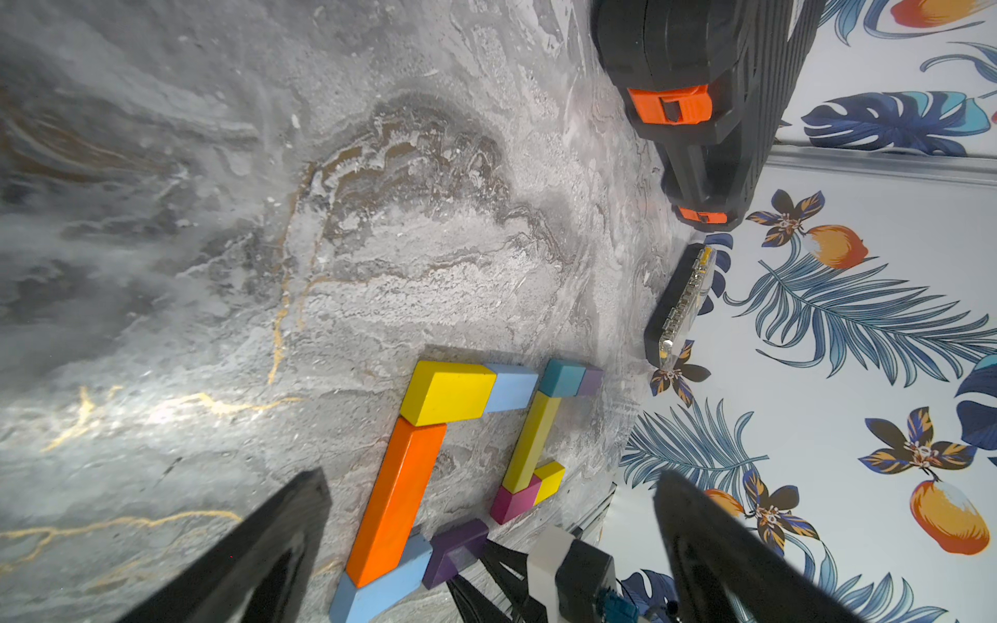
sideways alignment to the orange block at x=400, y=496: Left: 5.0 centimeters
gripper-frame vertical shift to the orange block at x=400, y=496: Down: 9.3 centimeters
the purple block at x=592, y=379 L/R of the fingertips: Right
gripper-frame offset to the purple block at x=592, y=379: Right: 11.2 centimeters / down: 16.3 centimeters / forward: 24.2 centimeters
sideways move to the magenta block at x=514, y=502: Right: 2.2 centimeters
